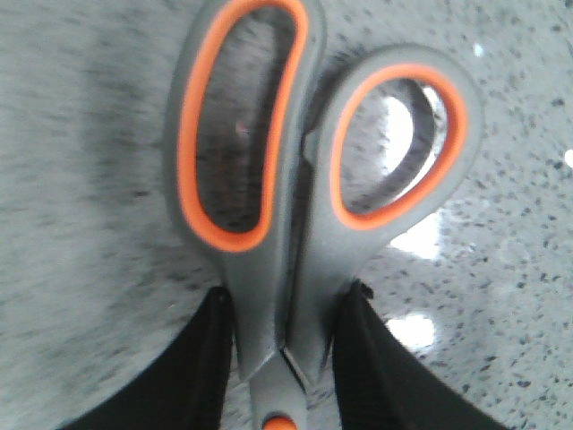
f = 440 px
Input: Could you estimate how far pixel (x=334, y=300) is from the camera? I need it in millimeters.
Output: Around 121mm.
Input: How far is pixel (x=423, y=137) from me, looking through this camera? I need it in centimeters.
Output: It's roughly 13.2cm from the lens.
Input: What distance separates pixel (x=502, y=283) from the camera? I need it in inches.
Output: Close to 5.3in.
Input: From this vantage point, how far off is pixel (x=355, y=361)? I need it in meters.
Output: 0.089m, roughly.
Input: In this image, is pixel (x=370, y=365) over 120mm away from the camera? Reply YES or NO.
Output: NO.
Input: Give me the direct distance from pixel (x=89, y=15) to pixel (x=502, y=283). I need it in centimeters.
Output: The distance is about 14.7cm.
